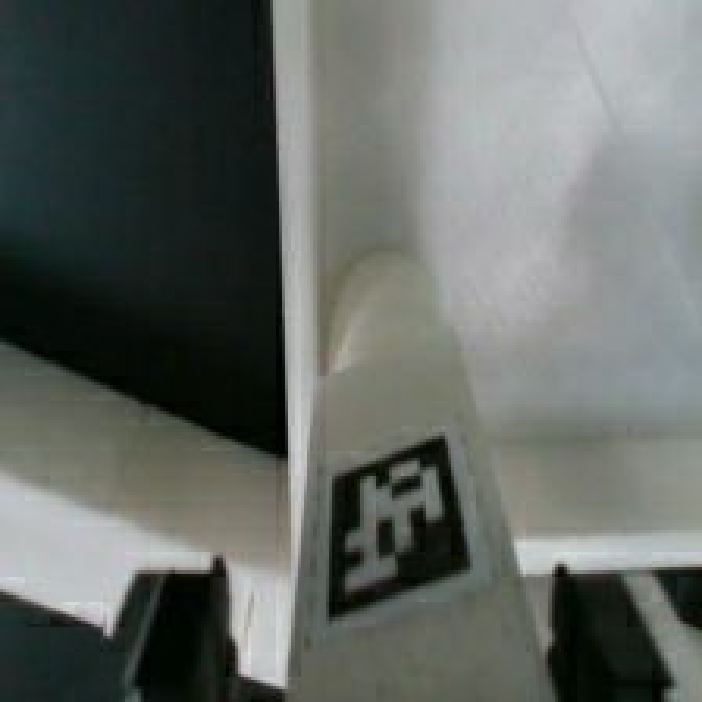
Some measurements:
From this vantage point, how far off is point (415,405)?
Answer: 9.3 cm.
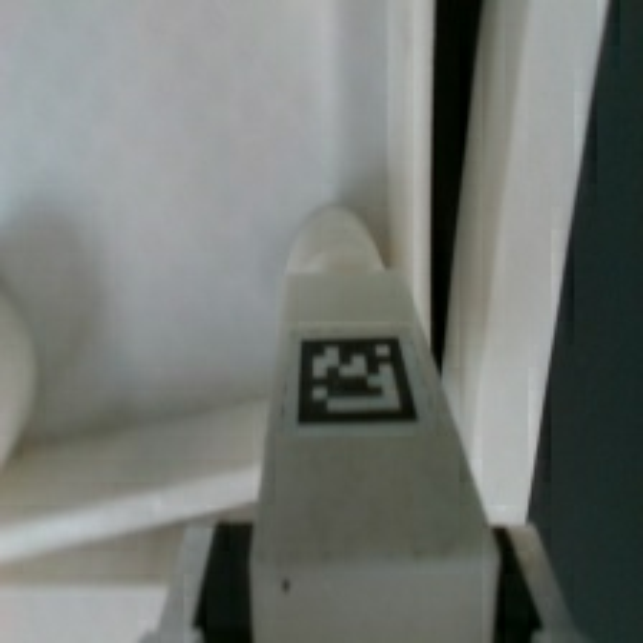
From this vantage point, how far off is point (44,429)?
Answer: 15.6 cm.
